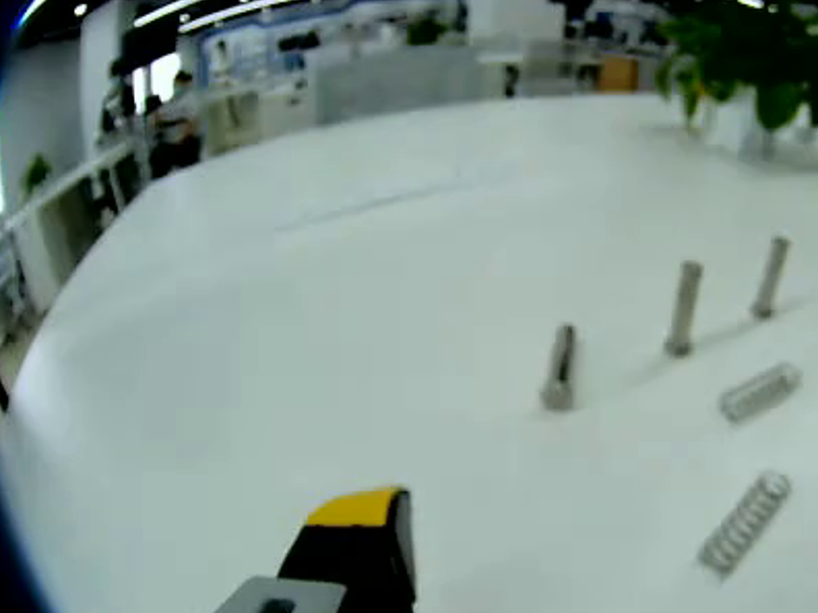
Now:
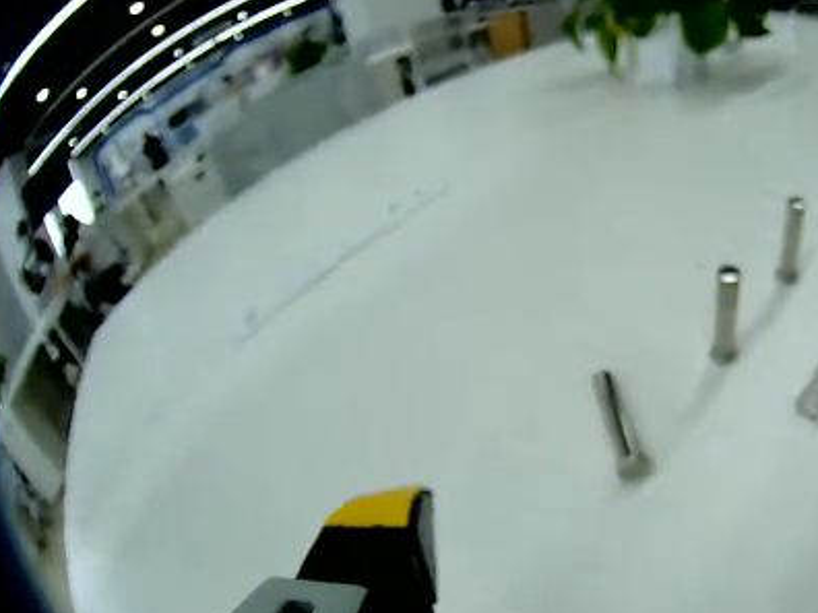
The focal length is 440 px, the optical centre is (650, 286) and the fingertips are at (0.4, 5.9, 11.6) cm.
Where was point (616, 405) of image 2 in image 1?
[569, 349]
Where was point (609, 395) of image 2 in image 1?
[566, 341]
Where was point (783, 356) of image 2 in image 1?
[729, 365]
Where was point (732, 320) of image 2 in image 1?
[688, 316]
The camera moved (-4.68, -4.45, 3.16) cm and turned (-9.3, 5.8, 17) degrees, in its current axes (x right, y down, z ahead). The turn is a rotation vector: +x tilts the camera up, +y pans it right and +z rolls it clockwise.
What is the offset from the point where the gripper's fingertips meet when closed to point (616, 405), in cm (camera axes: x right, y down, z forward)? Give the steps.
Same point in image 1: (569, 349)
Lens distortion: small
Without the rotation = (569, 349) rotated by (9.3, -5.8, -17) degrees = (536, 306)
Disparity in y = 306 - 405 = -99 px
Pixels from centre = 306 - 286 = 20 px
Depth = (focal length * move down - pixels from centre * move ahead) / disparity = (440 * (-4.45) - 20 * 3.16) / (-99) = (-1958 - 63.2) / (-99) = -2021.2 / (-99) = 20.4 cm
Right of the camera: about -1.6 cm
Down from the camera: about 5.7 cm
Offset = (right, down, depth) - fingertips = (-1.6, 5.7, 20.4) - (0.4, 5.9, 11.6) = (-2.0, -0.2, 8.8) cm
Between the fingers? no
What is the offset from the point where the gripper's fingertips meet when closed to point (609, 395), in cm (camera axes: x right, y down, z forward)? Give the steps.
Same point in image 1: (566, 341)
Lens distortion: small
Without the rotation = (566, 341) rotated by (9.3, -5.8, -17) degrees = (530, 300)
Disparity in y = 300 - 395 = -95 px
Pixels from centre = 300 - 286 = 14 px
Depth = (focal length * move down - pixels from centre * move ahead) / disparity = (440 * (-4.45) - 14 * 3.16) / (-95) = (-1958 - 44.24) / (-95) = -2002.24 / (-95) = 21.1 cm
Right of the camera: about -2.0 cm
Down from the camera: about 5.4 cm
Offset = (right, down, depth) - fingertips = (-2.0, 5.4, 21.1) - (0.4, 5.9, 11.6) = (-2.4, -0.5, 9.5) cm
Between the fingers? no
